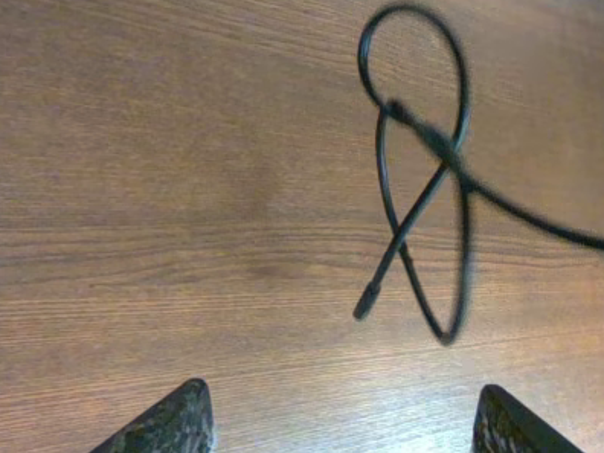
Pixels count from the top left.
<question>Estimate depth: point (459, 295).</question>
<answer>About 437 mm.</answer>
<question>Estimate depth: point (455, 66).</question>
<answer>About 481 mm.</answer>
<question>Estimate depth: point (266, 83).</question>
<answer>About 378 mm.</answer>
